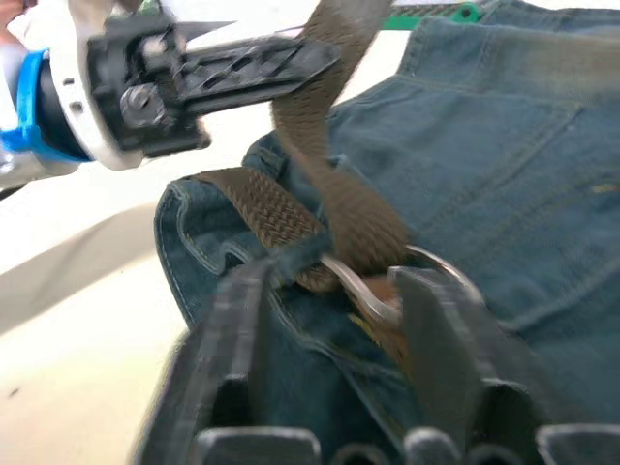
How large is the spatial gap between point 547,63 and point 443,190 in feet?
0.54

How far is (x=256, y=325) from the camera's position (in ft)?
0.23

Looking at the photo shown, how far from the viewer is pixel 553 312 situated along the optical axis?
0.459 ft

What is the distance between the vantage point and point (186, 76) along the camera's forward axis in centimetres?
16.1

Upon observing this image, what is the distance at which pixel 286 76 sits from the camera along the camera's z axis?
0.545ft

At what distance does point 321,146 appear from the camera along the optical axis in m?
0.17

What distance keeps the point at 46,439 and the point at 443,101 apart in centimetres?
30.9

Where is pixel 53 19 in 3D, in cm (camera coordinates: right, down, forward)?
(-9.8, -8.1, 14.0)

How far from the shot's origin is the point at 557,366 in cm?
12.8

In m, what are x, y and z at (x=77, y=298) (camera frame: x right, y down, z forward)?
(-0.140, 0.038, 0.223)

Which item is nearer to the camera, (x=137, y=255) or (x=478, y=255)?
(x=478, y=255)

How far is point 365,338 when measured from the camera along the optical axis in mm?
124

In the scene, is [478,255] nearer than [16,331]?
Yes

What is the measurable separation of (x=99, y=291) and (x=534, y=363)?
0.23 meters

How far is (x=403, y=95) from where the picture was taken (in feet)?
1.00

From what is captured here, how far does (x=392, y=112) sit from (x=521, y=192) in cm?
12.6

